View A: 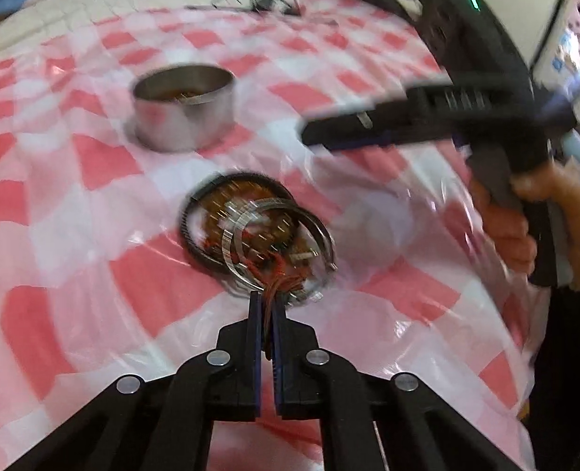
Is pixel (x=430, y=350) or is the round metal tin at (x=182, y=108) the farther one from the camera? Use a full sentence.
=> Between pixel (x=430, y=350) and the round metal tin at (x=182, y=108), the object deeper in the scene is the round metal tin at (x=182, y=108).
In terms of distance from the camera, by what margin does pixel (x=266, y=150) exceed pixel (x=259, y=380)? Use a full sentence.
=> Along the optical axis, pixel (x=266, y=150) lies beyond pixel (x=259, y=380) by 165 millimeters.
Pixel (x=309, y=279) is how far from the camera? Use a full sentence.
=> Relative to the camera, pixel (x=309, y=279) sits at a depth of 173 millimeters.
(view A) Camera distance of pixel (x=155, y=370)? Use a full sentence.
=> In camera coordinates, pixel (x=155, y=370) has a depth of 124 millimeters.
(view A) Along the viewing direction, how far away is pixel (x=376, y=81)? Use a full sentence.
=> Looking through the camera, pixel (x=376, y=81) is about 366 millimeters away.
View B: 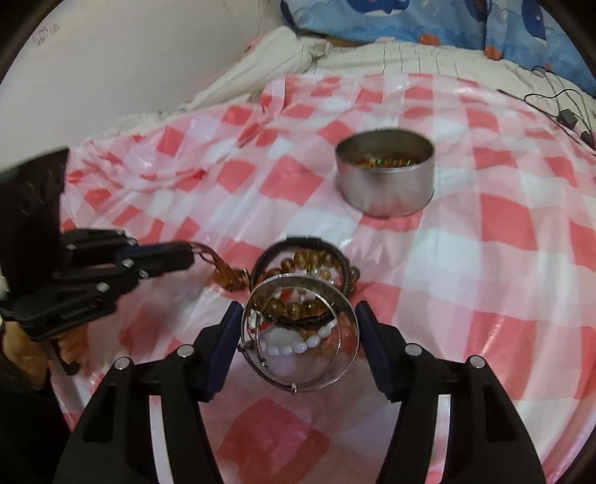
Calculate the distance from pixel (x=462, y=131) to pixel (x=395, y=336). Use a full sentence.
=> A straight line from pixel (x=462, y=131) to pixel (x=395, y=336) would be 301 millimeters long.
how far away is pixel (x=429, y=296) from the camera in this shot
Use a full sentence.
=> The image puts pixel (x=429, y=296) at a depth of 135 millimeters.
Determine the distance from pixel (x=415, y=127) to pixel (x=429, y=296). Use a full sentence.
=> The direct distance between pixel (x=415, y=127) and pixel (x=429, y=296) works out to 247 millimeters.
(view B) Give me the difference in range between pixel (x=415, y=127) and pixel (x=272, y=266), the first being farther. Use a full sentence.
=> The depth of pixel (x=415, y=127) exceeds that of pixel (x=272, y=266) by 67 millimeters.
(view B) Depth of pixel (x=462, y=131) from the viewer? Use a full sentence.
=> The camera sees pixel (x=462, y=131) at a depth of 223 millimeters.
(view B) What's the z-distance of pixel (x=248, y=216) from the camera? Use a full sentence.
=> The range from the camera to pixel (x=248, y=216) is 227 millimeters.
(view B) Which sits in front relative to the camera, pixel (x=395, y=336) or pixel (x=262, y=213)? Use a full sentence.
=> Looking at pixel (x=395, y=336) and pixel (x=262, y=213), the camera sits closer to pixel (x=395, y=336).
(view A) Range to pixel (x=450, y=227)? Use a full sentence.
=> Pixel (x=450, y=227) is at a depth of 235 millimeters.
